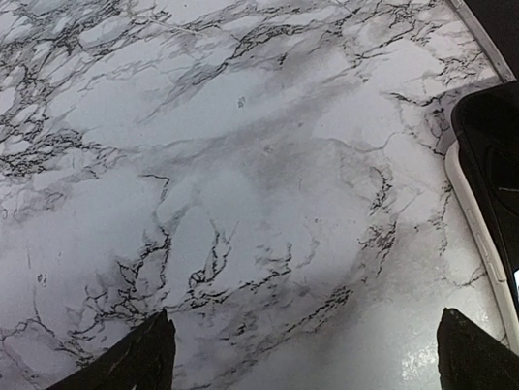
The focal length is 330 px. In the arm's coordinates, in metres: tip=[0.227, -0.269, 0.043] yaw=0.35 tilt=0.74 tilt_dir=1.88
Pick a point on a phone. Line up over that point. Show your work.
Phone: at (505, 18)
Spot straight below the gripper: (303, 316)
Gap right in the picture ≈ 0.130 m
Gap up in the picture ≈ 0.159 m
Picture right, in the arm's axes = (cos(yaw), sin(yaw)) = (cos(0.35), sin(0.35)) = (0.939, 0.343)
Picture up, in the arm's axes = (-sin(yaw), cos(yaw)) = (-0.343, 0.939)
Move = gap right × picture right + gap up × picture up = 0.130 × (0.939, 0.343) + 0.159 × (-0.343, 0.939) = (0.068, 0.194) m
Goal = tip + move = (0.227, -0.269) + (0.068, 0.194) = (0.295, -0.075) m
Length of the move = √(0.068² + 0.194²) = 0.206 m
Lined up before moving (within 0.02 m)? 0.206 ≥ 0.02, so no
